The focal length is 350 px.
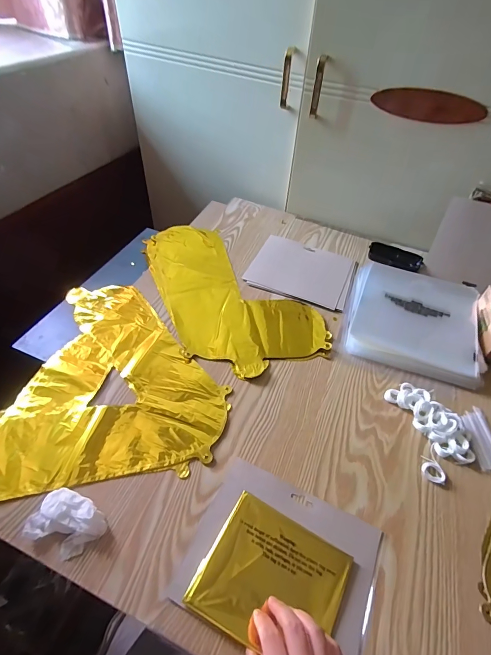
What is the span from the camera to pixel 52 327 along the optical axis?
0.624 m

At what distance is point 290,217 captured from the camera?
34.68 inches

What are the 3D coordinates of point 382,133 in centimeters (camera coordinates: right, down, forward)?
(27.8, -39.3, 71.1)

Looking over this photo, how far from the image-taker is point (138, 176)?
125.6 cm

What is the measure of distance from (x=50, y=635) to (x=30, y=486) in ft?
1.695

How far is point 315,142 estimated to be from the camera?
2.460ft

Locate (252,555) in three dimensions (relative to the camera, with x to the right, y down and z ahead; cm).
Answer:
(0.8, 25.3, 39.0)

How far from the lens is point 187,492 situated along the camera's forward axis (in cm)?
43.7

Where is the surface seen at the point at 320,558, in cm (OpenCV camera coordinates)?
(8.4, 25.8, 39.1)

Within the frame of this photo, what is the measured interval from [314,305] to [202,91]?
0.789 m

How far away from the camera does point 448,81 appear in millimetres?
629

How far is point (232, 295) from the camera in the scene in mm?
680

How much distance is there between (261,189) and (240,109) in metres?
0.252

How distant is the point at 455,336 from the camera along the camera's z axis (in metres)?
0.603

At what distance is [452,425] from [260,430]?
10.73 inches

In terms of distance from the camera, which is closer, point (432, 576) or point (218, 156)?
point (432, 576)

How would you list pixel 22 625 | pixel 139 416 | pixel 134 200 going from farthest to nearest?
pixel 134 200
pixel 22 625
pixel 139 416

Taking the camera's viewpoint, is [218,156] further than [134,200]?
No

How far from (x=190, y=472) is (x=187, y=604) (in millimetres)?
135

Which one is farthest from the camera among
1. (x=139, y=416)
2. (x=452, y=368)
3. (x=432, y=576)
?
(x=452, y=368)

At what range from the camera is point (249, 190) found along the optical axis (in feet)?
4.102

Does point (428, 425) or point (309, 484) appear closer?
point (309, 484)

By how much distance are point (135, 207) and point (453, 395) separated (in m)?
1.186
